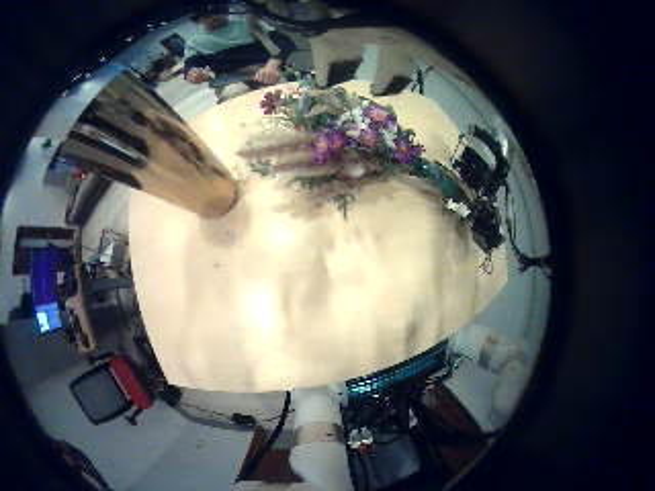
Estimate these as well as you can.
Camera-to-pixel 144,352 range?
40.6 in
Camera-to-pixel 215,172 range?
7.5 in
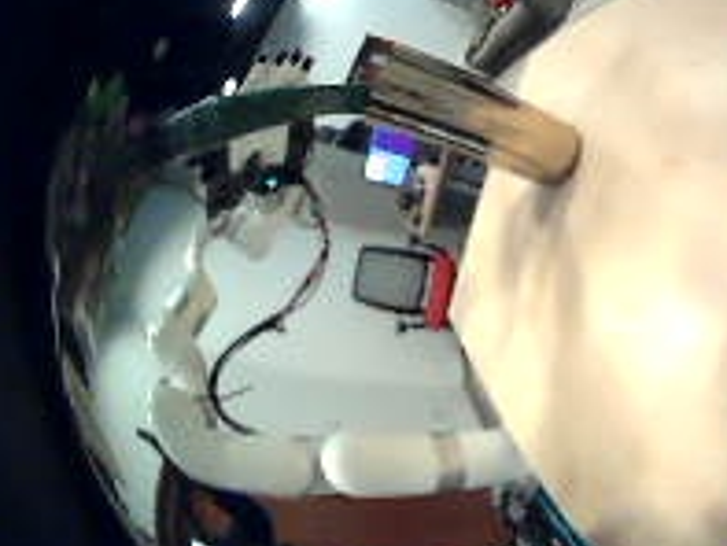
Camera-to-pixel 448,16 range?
120.5 in
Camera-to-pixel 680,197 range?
4.5 in
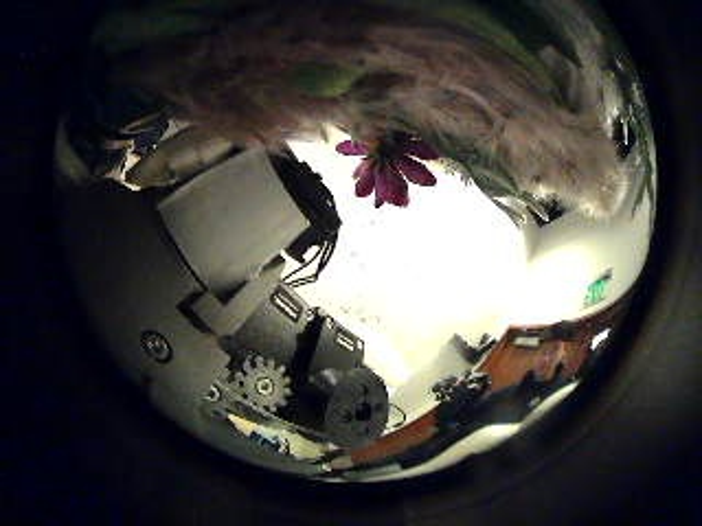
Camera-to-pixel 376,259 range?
46.2 in
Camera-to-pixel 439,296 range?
40.4 in
